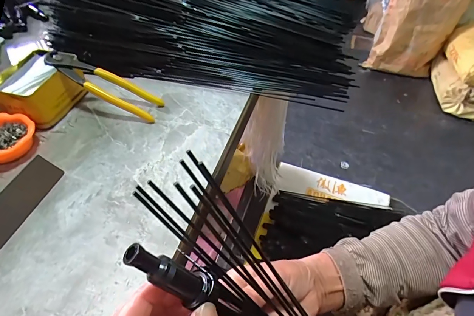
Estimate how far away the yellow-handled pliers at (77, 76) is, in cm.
41.5
